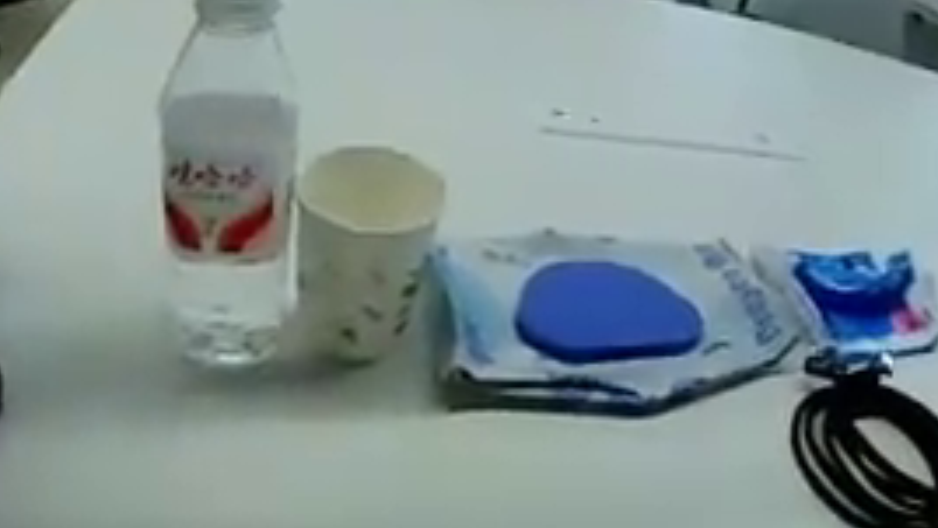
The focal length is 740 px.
Someone sees this photo reflected in a mirror. Which half, right or left, should they look at to find the small blue packet located at (855, 291)?
Left
Suppose the small blue packet located at (855, 291) is moved to where the paper cup now sits. Which way does it go in the image, right or left?
Left
